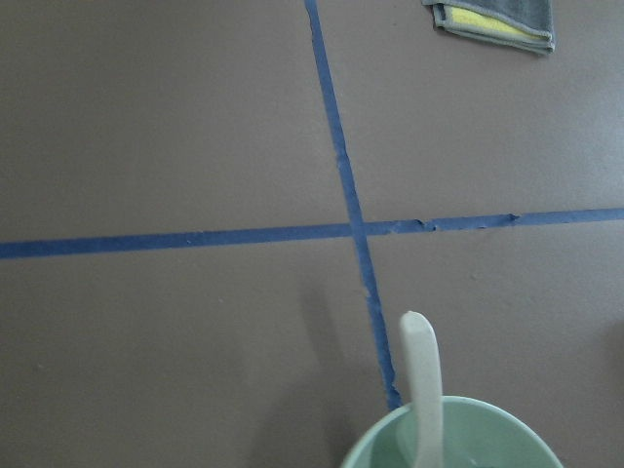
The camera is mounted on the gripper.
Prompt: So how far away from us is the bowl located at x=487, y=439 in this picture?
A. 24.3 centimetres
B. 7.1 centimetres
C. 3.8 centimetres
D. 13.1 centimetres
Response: A.

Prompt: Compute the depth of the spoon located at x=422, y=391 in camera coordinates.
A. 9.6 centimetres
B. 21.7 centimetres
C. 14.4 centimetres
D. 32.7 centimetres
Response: B.

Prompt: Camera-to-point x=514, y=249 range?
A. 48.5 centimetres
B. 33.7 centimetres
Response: B.

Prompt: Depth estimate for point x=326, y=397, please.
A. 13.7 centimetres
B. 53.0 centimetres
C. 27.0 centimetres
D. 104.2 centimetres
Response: C.

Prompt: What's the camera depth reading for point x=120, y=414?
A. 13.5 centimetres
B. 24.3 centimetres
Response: B.

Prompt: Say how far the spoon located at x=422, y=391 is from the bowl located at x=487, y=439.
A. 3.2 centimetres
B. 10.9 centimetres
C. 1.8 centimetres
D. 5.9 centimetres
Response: D.

